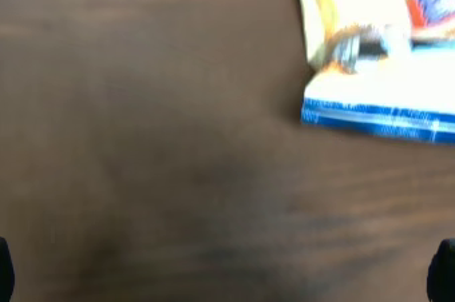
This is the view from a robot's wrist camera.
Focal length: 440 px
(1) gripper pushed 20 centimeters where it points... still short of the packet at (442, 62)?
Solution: no
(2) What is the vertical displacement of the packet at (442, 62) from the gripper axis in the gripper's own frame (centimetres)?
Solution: up 0.7 centimeters
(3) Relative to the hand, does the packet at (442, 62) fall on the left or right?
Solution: right
